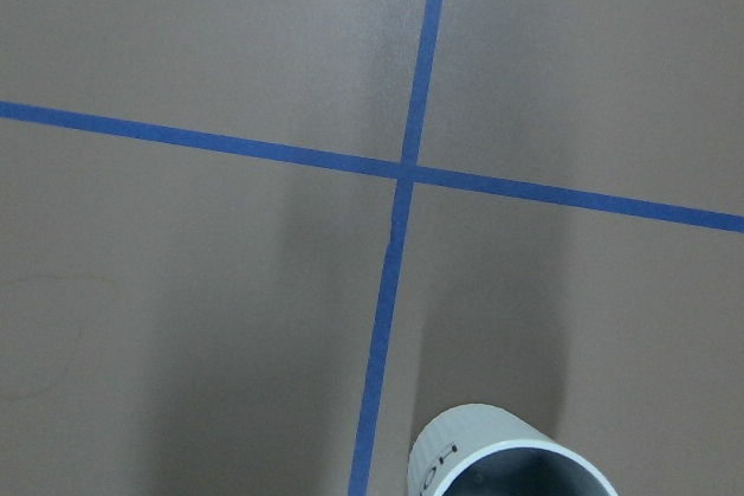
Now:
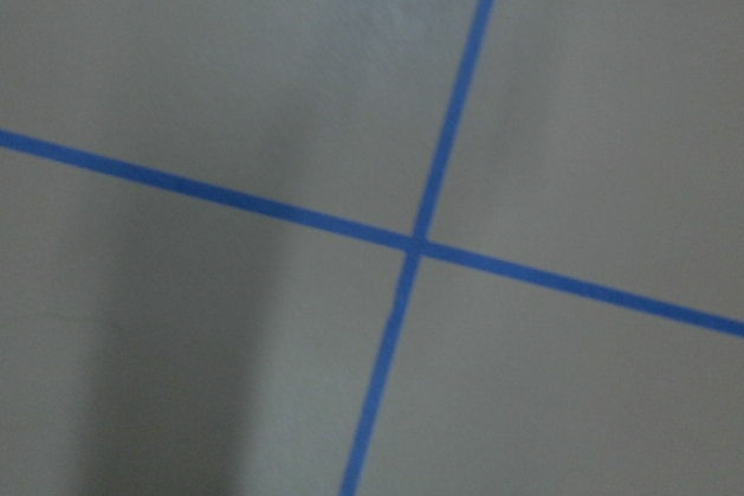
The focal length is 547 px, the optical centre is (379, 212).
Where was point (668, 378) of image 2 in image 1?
[702, 289]
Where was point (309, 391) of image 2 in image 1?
[308, 332]
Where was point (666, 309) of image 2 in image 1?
[686, 214]
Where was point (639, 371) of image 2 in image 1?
[667, 283]
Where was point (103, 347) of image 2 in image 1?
[95, 302]
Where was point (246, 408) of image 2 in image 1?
[244, 356]
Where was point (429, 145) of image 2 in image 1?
[409, 71]
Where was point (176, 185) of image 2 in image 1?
[160, 135]
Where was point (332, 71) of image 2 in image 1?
[305, 12]
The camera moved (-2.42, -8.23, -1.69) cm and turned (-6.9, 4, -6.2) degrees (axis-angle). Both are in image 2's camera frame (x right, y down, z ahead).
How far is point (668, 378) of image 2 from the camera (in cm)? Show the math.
In image 1: (702, 289)
Lens distortion: small
Without the rotation = (702, 289) rotated by (6.9, -4, 6.2) degrees = (643, 252)
Parallax in y = 252 - 378 = -126 px
Pixels from centre = 252 - 212 = 40 px
Depth = (focal length * move down - pixels from centre * move ahead) / parallax = (547 * (-8.23) - 40 * (-1.69)) / (-126) = (-4501.81 - (-67.6)) / (-126) = -4434.21 / (-126) = 35.2 cm
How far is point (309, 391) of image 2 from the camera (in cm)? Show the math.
In image 1: (308, 332)
Lens distortion: small
Without the rotation = (308, 332) rotated by (6.9, -4, 6.2) degrees = (261, 255)
Parallax in y = 255 - 391 = -136 px
Pixels from centre = 255 - 212 = 43 px
Depth = (focal length * move down - pixels from centre * move ahead) / parallax = (547 * (-8.23) - 43 * (-1.69)) / (-136) = (-4501.81 - (-72.67)) / (-136) = -4429.14 / (-136) = 32.6 cm
